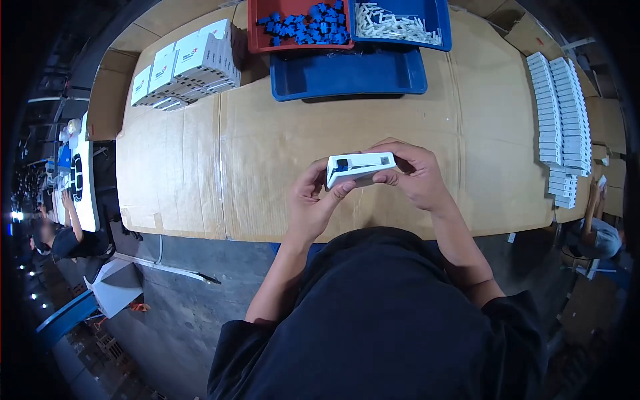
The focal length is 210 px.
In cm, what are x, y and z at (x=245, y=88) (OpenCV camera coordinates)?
(-20.4, -29.8, 43.4)

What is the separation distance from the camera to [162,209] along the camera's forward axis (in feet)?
1.668

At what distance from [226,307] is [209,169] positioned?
1439 millimetres

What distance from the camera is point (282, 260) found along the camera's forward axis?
34.0 cm

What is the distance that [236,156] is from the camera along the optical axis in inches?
18.47

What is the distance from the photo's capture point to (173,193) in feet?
1.620

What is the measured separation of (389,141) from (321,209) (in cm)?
13.3

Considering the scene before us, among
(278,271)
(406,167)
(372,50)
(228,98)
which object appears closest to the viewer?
(406,167)

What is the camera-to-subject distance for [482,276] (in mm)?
310

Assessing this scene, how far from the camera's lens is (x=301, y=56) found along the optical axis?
0.398 m

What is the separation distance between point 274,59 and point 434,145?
16.99 inches

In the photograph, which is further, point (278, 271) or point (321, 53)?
point (321, 53)

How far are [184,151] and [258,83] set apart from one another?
0.281 meters

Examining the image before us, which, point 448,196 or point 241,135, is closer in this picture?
point 448,196

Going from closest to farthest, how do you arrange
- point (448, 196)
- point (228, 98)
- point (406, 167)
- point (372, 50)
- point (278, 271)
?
point (448, 196) < point (406, 167) < point (278, 271) < point (372, 50) < point (228, 98)

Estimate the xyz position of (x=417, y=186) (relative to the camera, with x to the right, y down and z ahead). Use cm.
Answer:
(12.3, -2.6, 25.6)

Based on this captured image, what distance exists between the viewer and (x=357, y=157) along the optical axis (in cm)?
25.1

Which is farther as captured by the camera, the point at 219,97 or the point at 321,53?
the point at 219,97

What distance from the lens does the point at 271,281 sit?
13.87 inches

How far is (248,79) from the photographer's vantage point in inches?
16.80

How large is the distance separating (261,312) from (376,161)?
1.139 ft

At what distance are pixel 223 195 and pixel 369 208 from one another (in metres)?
0.371

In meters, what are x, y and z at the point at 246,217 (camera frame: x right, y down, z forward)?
(-0.200, 0.031, 0.498)
